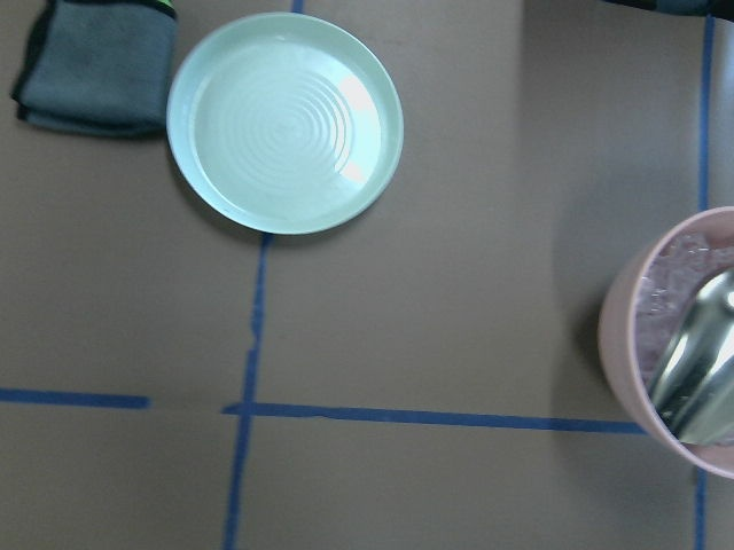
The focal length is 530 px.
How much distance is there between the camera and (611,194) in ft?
1.58

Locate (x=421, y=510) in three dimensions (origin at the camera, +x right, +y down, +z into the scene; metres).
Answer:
(0.043, 0.191, 0.425)

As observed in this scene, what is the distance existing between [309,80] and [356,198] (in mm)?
108

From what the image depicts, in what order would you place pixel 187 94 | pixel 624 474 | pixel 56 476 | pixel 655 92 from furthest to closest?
1. pixel 655 92
2. pixel 624 474
3. pixel 187 94
4. pixel 56 476

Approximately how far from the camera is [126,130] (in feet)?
1.36

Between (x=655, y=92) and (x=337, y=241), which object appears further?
(x=655, y=92)

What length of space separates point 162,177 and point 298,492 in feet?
0.88

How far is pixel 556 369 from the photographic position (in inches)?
17.98

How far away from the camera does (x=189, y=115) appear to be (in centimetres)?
42.3

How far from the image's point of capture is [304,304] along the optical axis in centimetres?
42.7

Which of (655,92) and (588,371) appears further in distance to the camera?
(655,92)

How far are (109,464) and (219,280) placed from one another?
0.16 m

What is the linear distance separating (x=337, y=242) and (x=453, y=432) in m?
0.18

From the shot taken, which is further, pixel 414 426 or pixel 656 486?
pixel 656 486

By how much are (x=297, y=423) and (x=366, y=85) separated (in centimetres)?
28.4

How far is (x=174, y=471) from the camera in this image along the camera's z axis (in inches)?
15.62

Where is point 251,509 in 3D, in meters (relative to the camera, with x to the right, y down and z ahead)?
(-0.088, 0.179, 0.402)

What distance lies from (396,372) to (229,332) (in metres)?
0.14

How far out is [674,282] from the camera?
421mm

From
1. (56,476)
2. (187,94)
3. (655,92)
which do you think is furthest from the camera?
(655,92)

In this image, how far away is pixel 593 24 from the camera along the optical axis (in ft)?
1.64

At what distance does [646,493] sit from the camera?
459mm

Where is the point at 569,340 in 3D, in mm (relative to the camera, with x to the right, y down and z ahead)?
(175, 59, 461)
